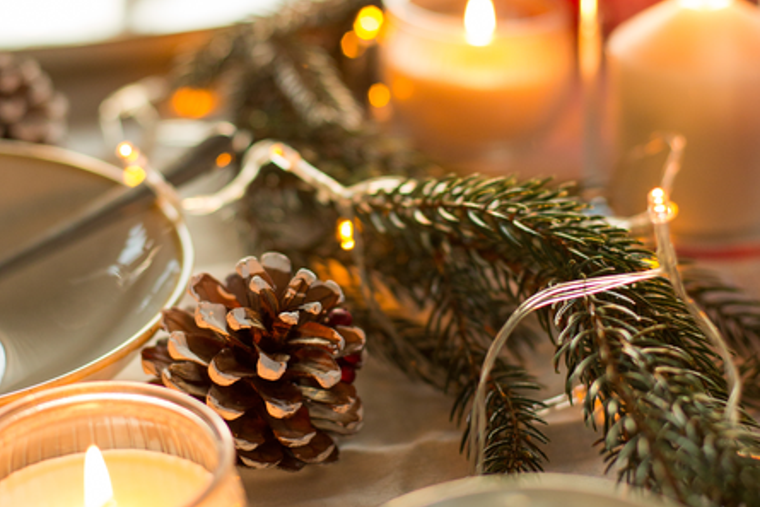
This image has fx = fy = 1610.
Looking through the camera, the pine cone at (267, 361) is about 40.1 centimeters away.
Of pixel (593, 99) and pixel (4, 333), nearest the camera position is pixel (4, 333).
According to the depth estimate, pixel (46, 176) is 49.2 centimeters from the camera.
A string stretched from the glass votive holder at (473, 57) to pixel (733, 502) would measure 24.4 centimeters.
